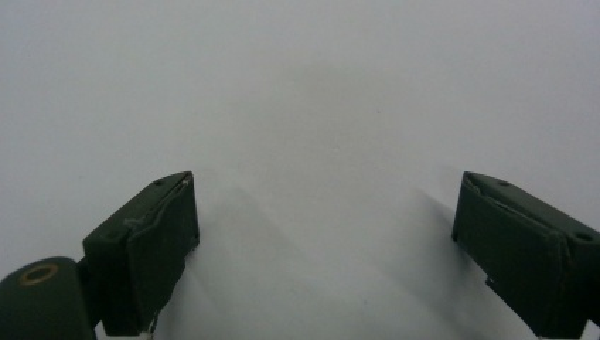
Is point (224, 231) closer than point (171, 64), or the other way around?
point (224, 231)

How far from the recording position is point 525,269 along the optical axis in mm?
64

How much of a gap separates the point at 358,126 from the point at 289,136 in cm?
2.8

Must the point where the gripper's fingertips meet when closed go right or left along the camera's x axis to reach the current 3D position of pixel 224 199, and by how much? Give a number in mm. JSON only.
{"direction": "left", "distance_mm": 36}

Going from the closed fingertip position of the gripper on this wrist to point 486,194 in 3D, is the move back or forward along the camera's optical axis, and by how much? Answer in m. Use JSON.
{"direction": "back", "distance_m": 0.037}

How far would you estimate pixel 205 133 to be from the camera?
4.83 inches

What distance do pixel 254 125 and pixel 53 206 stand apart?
0.078 meters

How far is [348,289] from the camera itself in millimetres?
97

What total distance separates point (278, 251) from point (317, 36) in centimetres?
10.3

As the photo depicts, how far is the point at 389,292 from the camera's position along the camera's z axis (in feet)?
0.317

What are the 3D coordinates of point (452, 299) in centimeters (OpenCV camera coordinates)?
(4.8, 4.1, 9.6)

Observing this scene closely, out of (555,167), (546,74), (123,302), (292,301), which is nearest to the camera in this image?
(123,302)

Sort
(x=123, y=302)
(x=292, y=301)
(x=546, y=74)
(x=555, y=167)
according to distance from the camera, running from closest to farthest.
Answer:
(x=123, y=302), (x=292, y=301), (x=555, y=167), (x=546, y=74)

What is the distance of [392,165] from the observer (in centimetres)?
11.6

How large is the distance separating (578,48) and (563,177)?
7.6cm

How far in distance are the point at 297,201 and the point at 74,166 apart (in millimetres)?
86

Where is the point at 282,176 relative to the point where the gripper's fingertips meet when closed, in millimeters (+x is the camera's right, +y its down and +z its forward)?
(-15, -4, 2)

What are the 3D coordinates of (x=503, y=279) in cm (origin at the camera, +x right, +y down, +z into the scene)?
(4.7, 2.5, 7.0)

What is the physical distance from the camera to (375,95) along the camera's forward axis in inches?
5.16

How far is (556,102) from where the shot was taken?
131mm

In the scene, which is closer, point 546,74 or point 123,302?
point 123,302

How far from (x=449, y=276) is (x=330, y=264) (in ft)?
0.126

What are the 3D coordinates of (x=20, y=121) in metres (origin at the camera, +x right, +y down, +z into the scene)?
(-0.115, -0.020, 0.125)

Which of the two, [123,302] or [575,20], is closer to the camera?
[123,302]

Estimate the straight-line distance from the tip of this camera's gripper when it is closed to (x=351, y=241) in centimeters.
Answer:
2.2

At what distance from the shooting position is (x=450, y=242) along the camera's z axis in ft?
0.339

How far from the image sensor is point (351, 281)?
0.322ft
